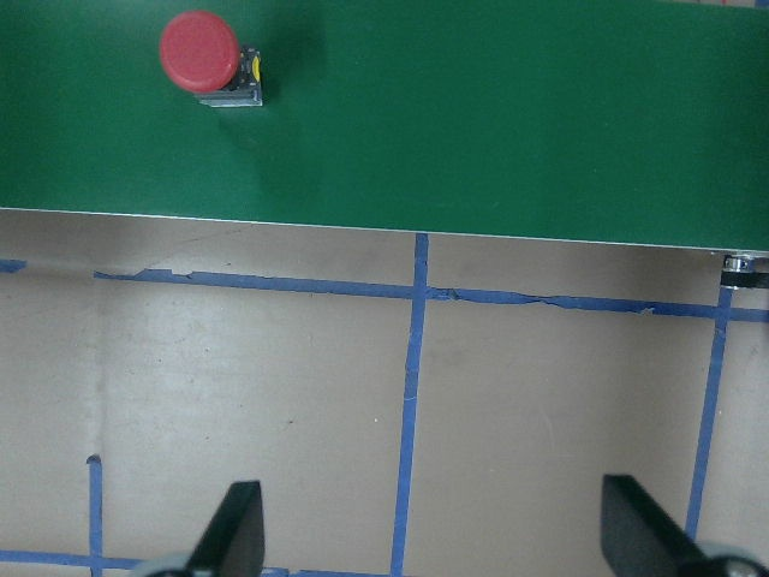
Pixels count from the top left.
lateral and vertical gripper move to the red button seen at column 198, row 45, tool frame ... 4 in left, then 7 in up
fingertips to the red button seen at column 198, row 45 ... 10 in
